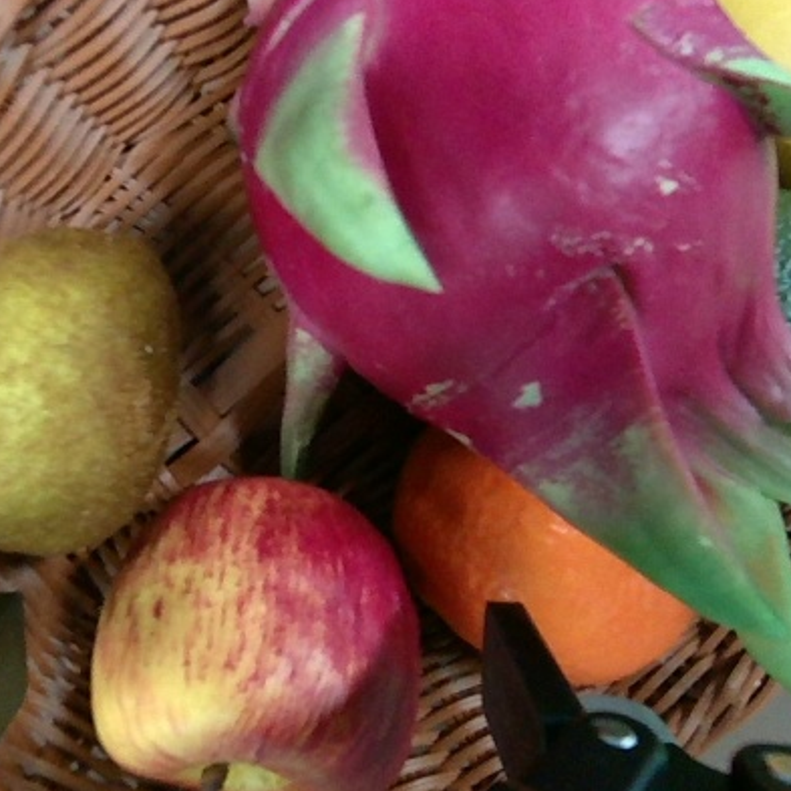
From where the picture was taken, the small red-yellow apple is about 5.7 in away.
